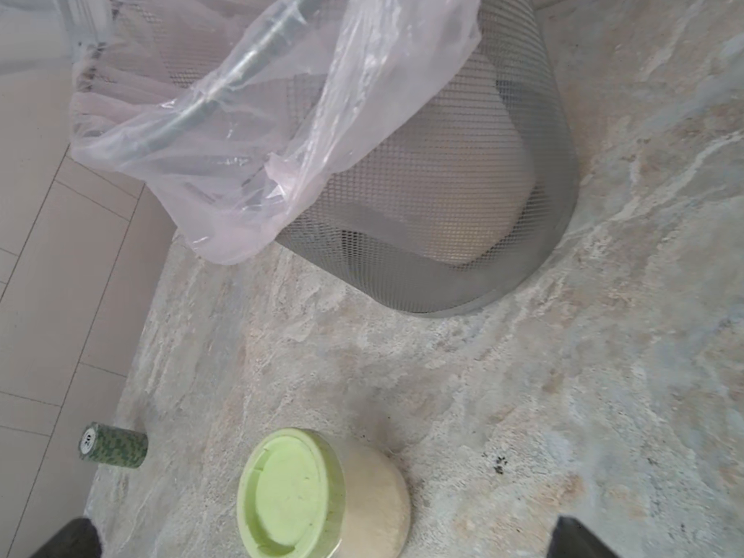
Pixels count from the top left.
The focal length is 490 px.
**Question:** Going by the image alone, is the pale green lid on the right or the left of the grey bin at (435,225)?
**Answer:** left

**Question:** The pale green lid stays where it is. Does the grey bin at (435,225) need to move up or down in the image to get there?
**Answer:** down

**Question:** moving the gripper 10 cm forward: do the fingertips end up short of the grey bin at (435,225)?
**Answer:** yep

